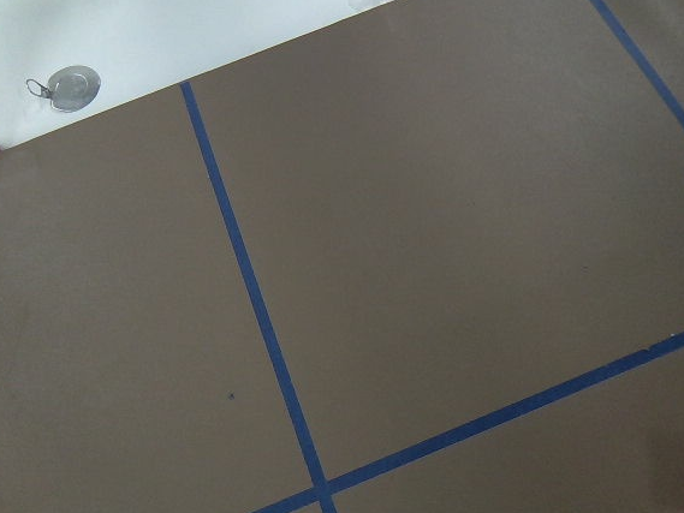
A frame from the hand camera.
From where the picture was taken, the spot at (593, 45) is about 0.517 m away.
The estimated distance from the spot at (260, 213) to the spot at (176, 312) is 0.112 m.
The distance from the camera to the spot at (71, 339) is 0.478 m.
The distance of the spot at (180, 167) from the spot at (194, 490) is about 0.281 m.
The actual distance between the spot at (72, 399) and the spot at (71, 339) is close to 0.051 m.
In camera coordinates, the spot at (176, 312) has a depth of 0.476 m.
